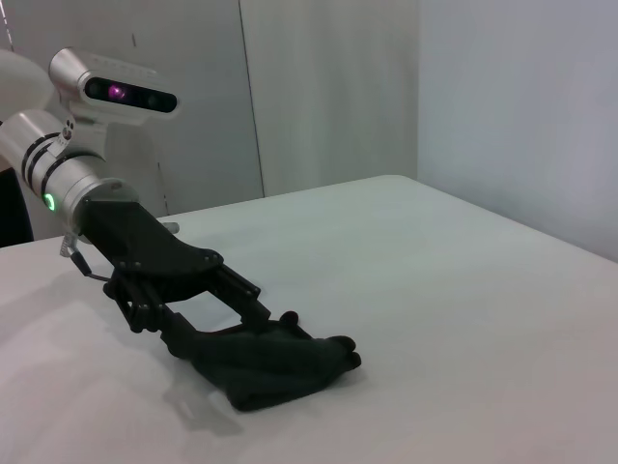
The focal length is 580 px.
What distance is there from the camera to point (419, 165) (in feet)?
2.97

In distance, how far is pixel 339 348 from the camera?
41.5cm

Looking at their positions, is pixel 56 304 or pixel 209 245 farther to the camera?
pixel 209 245

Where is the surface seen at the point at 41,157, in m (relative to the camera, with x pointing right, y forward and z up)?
(-0.223, 0.479, 0.062)

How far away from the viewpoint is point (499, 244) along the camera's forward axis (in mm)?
626

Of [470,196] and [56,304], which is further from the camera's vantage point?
[470,196]

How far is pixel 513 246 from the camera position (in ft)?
2.04

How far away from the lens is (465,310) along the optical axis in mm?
501

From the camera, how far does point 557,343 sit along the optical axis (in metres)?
0.45

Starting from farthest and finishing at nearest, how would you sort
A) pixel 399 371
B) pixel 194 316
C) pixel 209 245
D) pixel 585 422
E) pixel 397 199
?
pixel 397 199
pixel 209 245
pixel 194 316
pixel 399 371
pixel 585 422

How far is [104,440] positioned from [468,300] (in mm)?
313

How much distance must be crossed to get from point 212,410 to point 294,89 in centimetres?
126.7

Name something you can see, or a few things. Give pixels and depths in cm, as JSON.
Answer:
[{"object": "rag", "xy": [280, 373], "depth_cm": 40.5}]

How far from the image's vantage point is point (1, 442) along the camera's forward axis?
0.38 m

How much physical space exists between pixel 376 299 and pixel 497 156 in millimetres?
317

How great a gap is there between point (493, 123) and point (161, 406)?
1.748ft

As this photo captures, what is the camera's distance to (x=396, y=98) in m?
1.13

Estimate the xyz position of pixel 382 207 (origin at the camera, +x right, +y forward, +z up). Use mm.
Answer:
(88, 762, 35)
